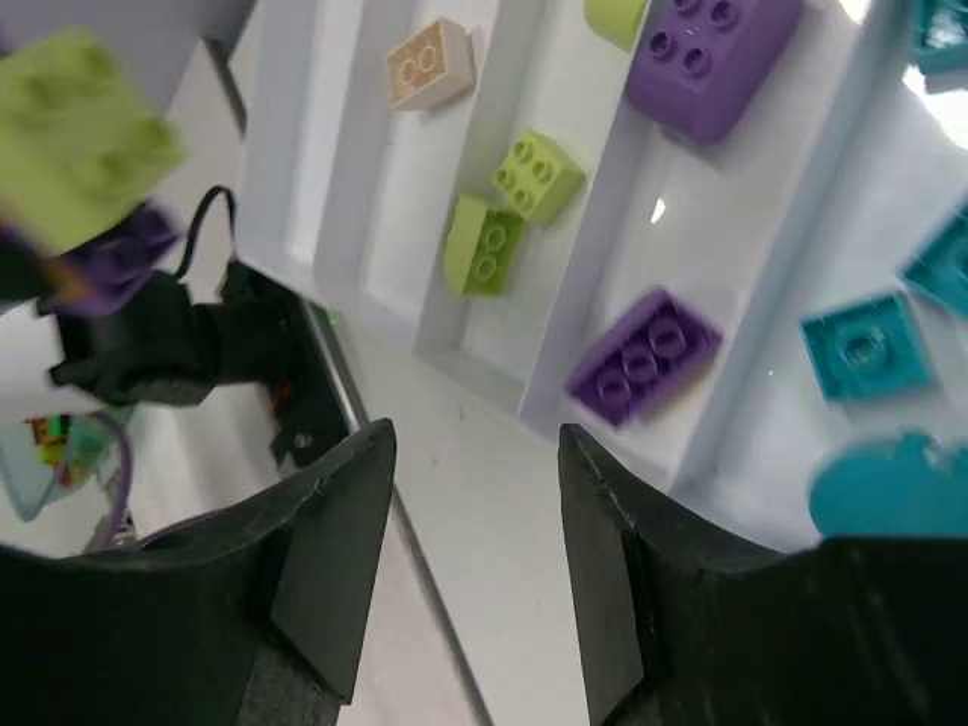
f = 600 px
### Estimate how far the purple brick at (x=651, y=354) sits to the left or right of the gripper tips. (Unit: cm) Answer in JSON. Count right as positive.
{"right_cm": 6.9}

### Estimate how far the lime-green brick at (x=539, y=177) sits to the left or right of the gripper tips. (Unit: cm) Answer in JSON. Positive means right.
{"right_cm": 2.4}

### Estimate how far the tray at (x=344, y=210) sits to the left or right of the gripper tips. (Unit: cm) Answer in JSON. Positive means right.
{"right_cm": -9.4}

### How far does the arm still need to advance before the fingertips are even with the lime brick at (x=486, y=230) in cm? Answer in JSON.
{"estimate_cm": 15.7}

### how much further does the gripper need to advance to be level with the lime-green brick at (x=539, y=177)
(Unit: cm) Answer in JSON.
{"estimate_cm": 15.9}

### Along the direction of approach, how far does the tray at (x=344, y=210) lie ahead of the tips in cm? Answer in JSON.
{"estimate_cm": 23.6}

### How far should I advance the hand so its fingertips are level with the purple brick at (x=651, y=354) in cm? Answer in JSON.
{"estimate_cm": 7.9}

